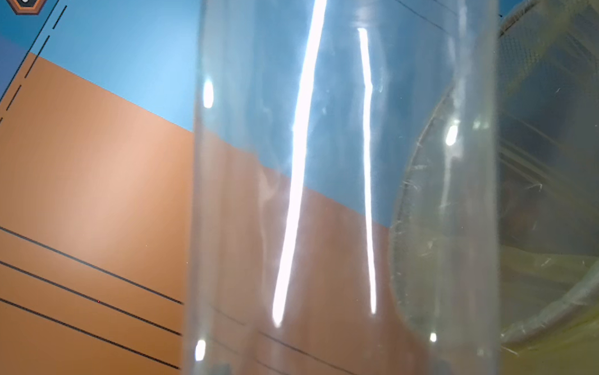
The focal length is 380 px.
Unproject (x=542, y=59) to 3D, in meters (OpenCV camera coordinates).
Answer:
(0.211, -0.104, 0.305)

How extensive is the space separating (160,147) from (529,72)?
1.483 ft

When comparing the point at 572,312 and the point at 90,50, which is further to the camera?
the point at 90,50

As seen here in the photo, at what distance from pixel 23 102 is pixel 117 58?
12.4 cm

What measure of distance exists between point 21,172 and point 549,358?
58.5 centimetres

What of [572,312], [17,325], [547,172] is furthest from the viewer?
[17,325]

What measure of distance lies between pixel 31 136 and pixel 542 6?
0.587 meters

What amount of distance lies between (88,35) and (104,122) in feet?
0.369

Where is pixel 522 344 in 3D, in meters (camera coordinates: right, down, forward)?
(0.105, 0.069, 0.171)

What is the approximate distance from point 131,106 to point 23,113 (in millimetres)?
127

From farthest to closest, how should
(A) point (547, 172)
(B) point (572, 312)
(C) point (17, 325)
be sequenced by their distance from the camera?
(C) point (17, 325)
(A) point (547, 172)
(B) point (572, 312)

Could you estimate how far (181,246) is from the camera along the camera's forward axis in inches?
20.98

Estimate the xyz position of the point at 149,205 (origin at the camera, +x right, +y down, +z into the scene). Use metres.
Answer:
(-0.198, 0.021, 0.530)

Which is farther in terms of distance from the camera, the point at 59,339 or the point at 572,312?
the point at 59,339

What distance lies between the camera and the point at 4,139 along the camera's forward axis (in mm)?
510

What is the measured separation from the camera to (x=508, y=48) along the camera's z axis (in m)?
0.315

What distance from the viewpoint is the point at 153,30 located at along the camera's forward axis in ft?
1.762

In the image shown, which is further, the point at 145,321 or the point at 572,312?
the point at 145,321

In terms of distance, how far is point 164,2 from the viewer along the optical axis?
0.540 m

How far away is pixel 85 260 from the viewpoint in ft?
1.698

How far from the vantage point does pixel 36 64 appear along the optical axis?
517 mm

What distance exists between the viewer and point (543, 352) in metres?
0.170

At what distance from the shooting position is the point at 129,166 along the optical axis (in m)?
0.528
